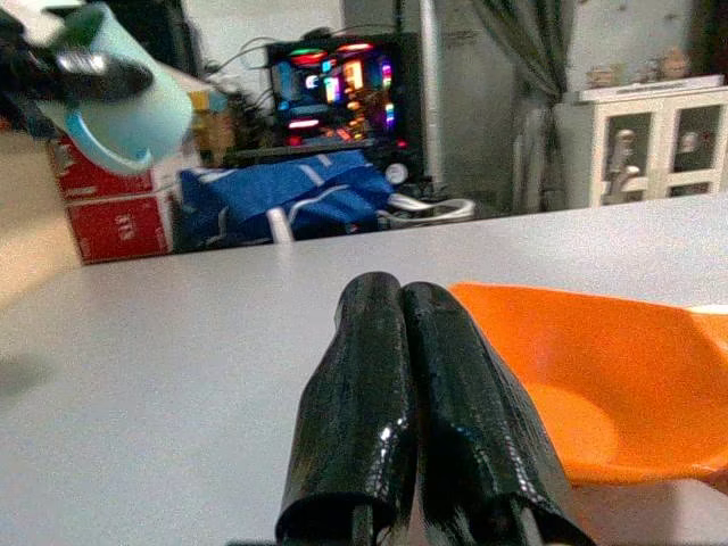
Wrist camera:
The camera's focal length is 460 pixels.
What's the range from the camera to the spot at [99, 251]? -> 30.5 in, roughly.
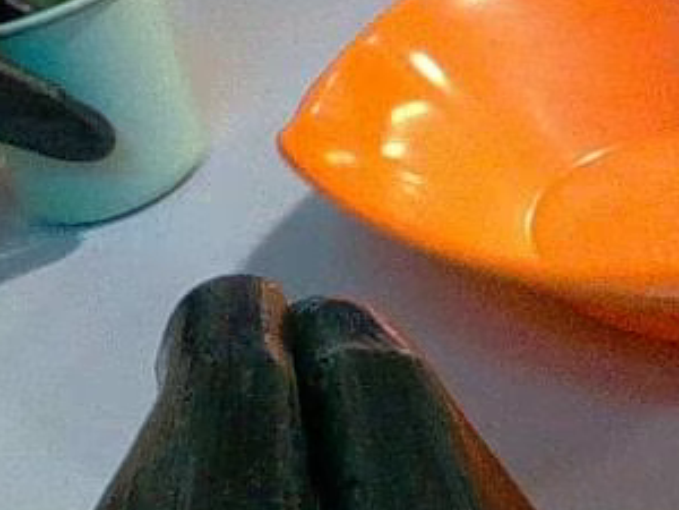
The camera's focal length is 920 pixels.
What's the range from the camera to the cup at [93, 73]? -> 11.5 in, roughly.
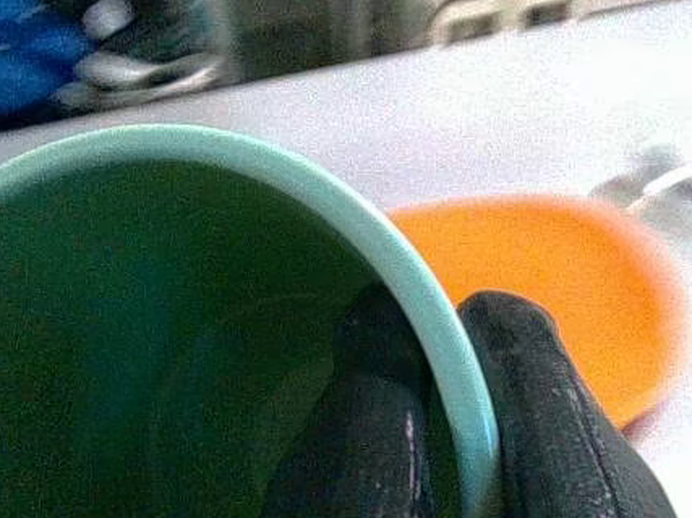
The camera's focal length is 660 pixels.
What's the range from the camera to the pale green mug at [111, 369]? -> 5.0 in, roughly.
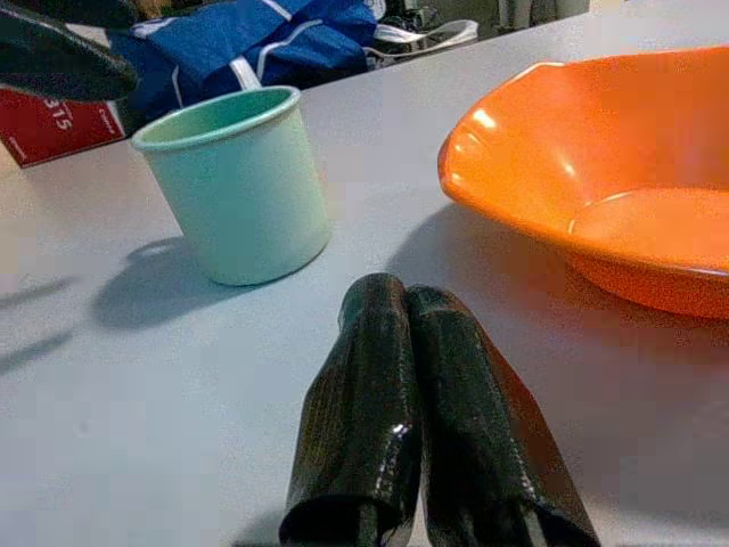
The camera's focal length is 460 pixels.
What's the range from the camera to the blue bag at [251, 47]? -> 23.7 in, roughly.
